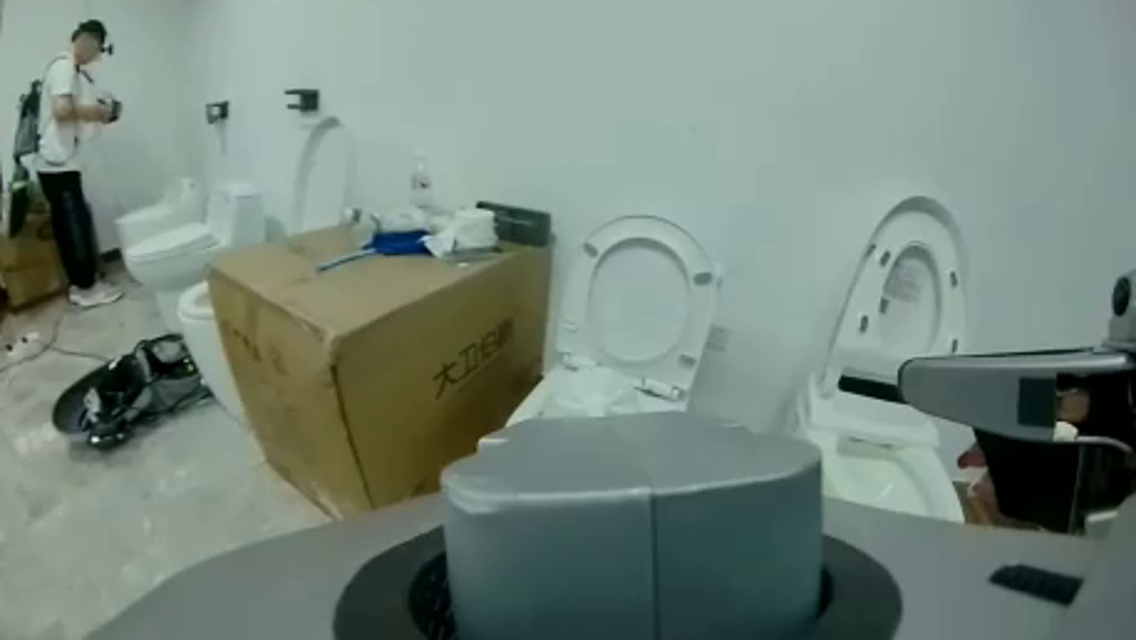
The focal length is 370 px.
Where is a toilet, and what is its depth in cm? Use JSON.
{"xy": [636, 311], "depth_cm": 89.5}
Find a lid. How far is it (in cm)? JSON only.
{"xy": [906, 293], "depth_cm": 88.4}
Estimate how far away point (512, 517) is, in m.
0.051
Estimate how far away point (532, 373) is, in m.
1.288
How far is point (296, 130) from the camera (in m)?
1.443
